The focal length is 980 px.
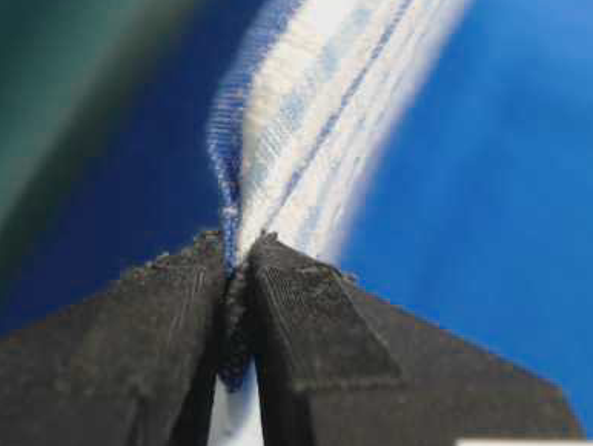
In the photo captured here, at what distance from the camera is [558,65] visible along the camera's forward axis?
1.381 feet

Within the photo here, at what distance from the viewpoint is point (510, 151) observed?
0.398m

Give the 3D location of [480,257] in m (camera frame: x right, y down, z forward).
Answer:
(0.069, 0.013, 0.373)

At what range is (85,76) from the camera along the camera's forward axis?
0.409 metres

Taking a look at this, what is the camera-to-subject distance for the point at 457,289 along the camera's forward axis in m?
0.367

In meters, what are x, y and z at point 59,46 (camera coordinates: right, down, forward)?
(-0.100, -0.074, 0.405)

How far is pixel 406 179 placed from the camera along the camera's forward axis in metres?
0.396

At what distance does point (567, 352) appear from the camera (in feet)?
1.140

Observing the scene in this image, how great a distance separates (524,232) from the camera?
14.85 inches

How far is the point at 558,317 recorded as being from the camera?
1.166 ft

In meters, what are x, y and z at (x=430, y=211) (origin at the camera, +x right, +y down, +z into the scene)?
(0.052, -0.004, 0.386)

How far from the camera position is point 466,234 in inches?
14.94

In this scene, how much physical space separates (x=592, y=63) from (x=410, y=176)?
3.72 inches
